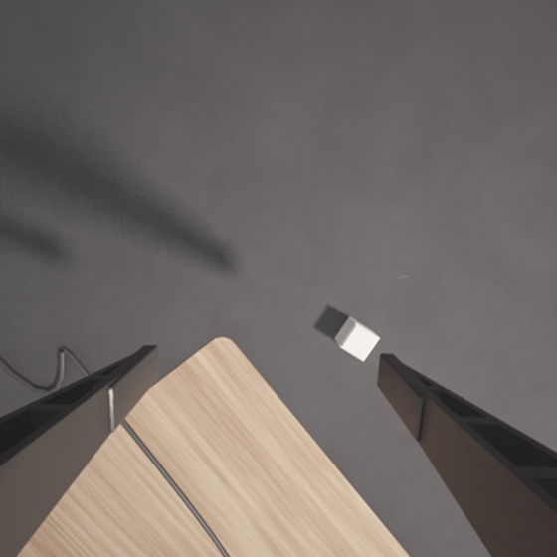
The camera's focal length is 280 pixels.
Prompt: Compute the depth of the block at [356, 338] in camera coordinates.
Response: It's 18.9 centimetres away.

Prompt: How much distance separates the camera from the spot at [333, 511]?
Response: 22.6 centimetres, roughly.

Prompt: Is the spot at [215, 480] in excess of 41 centimetres from the lens?
Response: Nope.

Prompt: In this picture, how far from the camera is the spot at [116, 24]?
Response: Depth: 18.6 centimetres.

